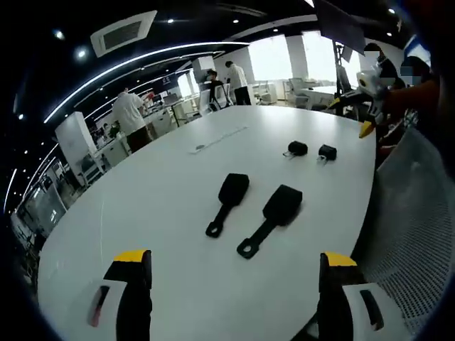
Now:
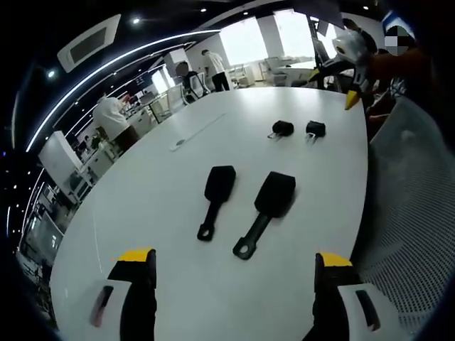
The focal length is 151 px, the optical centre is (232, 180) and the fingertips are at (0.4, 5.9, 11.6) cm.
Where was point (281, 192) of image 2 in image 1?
[288, 204]
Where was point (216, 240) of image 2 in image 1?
[223, 238]
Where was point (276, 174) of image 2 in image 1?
[286, 187]
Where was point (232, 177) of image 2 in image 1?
[246, 185]
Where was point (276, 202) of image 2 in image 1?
[283, 212]
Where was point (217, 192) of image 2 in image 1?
[230, 196]
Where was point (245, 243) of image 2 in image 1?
[249, 243]
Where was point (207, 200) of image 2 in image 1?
[219, 202]
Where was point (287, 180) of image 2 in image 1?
[295, 194]
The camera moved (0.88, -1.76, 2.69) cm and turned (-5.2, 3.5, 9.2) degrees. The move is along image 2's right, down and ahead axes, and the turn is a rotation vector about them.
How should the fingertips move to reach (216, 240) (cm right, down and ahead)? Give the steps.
Same point in image 1: (223, 238)
Lens distortion: small
Corrected for the turn = (223, 238) rotated by (5.2, -3.5, -9.2) degrees = (222, 224)
Disparity in y = 224 - 240 = -16 px
Pixels from centre = 224 - 180 = 44 px
Depth = (focal length · move down - pixels from centre · move ahead) / disparity = (151 · (-1.76) - 44 · 2.69) / (-16) = (-265.76 - 118.36) / (-16) = -384.12 / (-16) = 24.0 cm
Right of the camera ≈ -2.6 cm
Down from the camera ≈ 10.1 cm
From the fingertips = (right, down, depth) - fingertips = (-2.6, 10.1, 24.0) - (0.4, 5.9, 11.6) = (-3.0, 4.2, 12.4) cm
Between the fingers? no
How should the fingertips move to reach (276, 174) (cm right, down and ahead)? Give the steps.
Same point in image 1: (286, 187)
Lens distortion: small
Corrected for the turn = (286, 187) rotated by (5.2, -3.5, -9.2) degrees = (275, 165)
Disparity in y = 165 - 174 = -9 px, too small to triangulate
Estimated depth ≈ 25.7 cm
Right of the camera ≈ 7.9 cm
Down from the camera ≈ -1.1 cm
From the fingertips = (right, down, depth) - fingertips = (7.9, -1.1, 25.7) - (0.4, 5.9, 11.6) = (7.5, -7.0, 14.1) cm
Between the fingers? no
